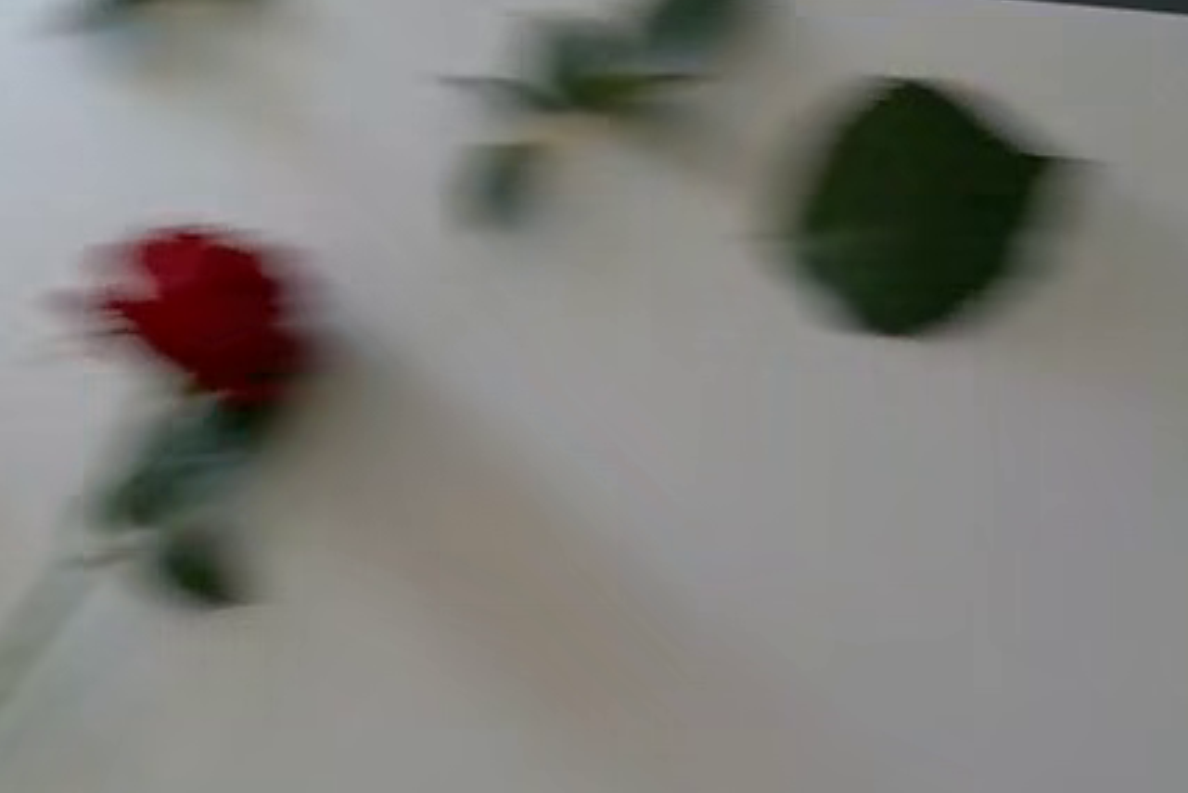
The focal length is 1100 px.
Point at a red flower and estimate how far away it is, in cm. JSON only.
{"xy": [226, 318], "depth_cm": 42.7}
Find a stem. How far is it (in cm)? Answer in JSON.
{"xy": [57, 591], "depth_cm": 48.3}
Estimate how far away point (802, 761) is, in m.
0.360
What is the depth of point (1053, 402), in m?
0.365
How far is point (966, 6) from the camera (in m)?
0.415
